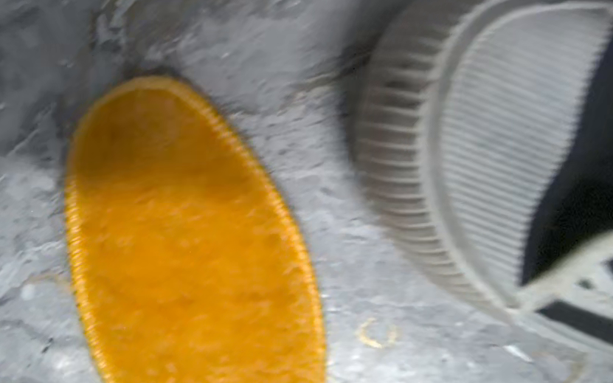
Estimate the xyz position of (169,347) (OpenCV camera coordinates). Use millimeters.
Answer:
(-46, 48, 162)

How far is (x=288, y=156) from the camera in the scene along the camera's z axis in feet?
0.56

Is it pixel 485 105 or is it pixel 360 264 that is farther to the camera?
pixel 360 264

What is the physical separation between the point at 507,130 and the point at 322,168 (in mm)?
55

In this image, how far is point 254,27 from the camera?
15.8cm

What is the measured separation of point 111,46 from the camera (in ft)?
0.48

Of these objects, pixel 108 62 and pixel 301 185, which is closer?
pixel 108 62

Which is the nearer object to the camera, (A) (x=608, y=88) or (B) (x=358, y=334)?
(A) (x=608, y=88)

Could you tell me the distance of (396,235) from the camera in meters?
0.16

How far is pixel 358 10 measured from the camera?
0.544ft

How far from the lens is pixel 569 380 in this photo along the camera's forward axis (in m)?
0.21

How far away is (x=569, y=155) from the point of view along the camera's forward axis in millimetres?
149

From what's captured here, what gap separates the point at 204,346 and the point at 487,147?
0.335 feet

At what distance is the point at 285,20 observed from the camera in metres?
0.16

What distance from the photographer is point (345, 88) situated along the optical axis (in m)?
0.17

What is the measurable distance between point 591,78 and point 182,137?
0.11 m

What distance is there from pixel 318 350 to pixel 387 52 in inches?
3.68

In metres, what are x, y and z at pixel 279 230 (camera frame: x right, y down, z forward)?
(-0.010, 0.011, 0.164)

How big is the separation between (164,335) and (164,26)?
9.5 cm

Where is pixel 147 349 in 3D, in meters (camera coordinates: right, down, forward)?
(-0.053, 0.049, 0.160)

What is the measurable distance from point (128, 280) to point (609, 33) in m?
0.15
